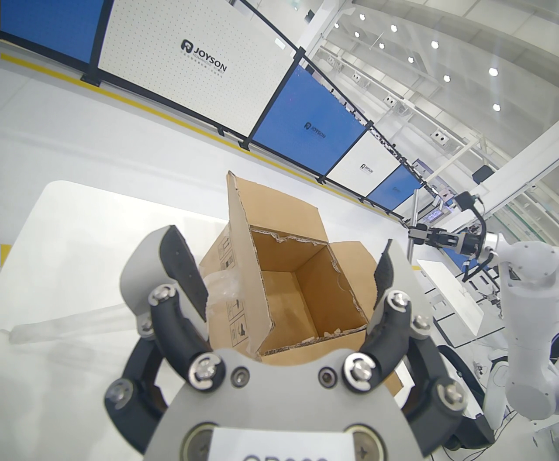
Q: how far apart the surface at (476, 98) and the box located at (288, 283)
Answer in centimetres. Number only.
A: 885.0
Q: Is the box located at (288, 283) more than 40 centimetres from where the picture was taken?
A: Yes
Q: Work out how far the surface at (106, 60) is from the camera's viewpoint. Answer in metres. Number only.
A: 1.504
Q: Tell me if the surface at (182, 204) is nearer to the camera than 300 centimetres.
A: Yes
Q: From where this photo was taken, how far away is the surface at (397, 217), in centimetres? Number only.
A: 514.3
